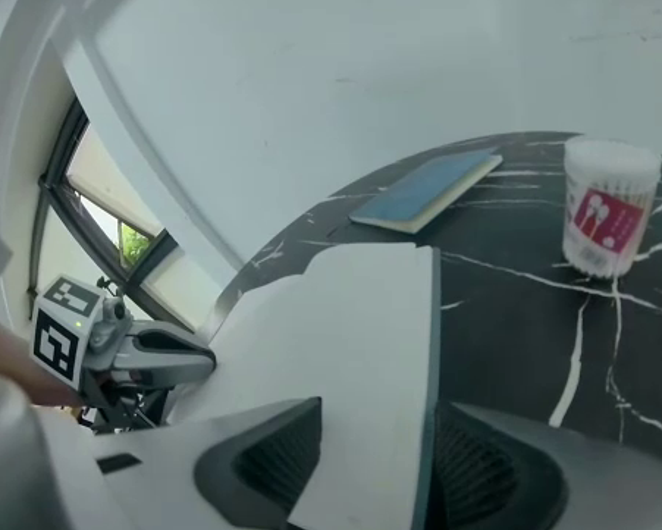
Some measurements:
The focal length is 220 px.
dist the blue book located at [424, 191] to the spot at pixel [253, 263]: 37 cm
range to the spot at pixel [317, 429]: 9 cm
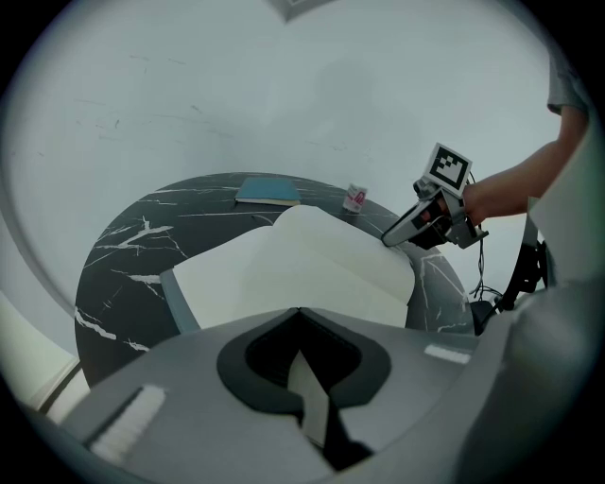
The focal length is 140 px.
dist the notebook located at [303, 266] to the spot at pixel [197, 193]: 34 cm
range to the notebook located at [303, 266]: 16 cm
